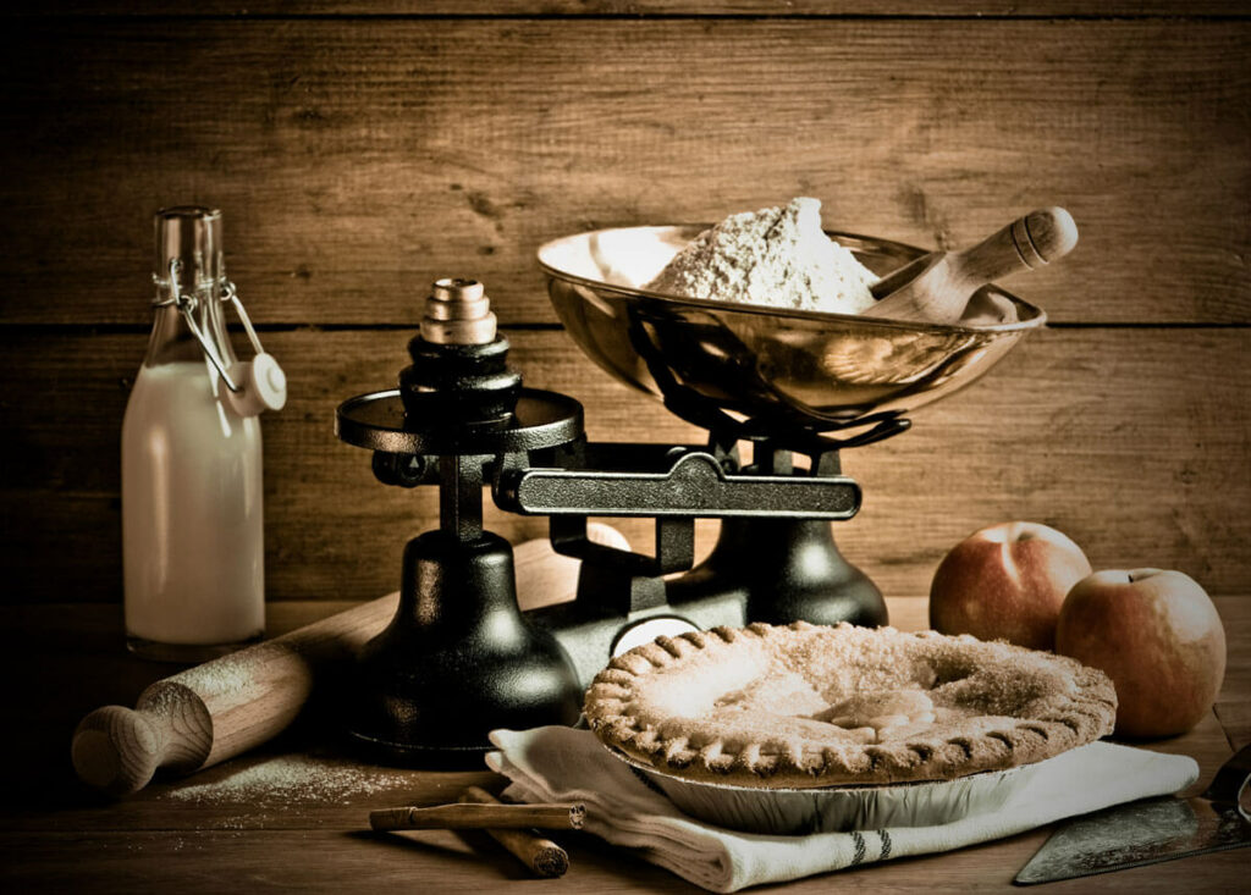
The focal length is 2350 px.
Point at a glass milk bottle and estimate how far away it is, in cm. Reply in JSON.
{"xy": [193, 458], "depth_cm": 127.4}
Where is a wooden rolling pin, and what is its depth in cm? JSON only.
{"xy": [263, 684], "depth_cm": 114.6}
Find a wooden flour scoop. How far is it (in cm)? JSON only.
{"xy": [973, 268], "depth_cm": 120.8}
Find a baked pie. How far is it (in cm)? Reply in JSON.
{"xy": [844, 705], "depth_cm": 106.7}
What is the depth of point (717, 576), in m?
1.255
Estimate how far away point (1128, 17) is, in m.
1.424
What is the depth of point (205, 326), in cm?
128.0
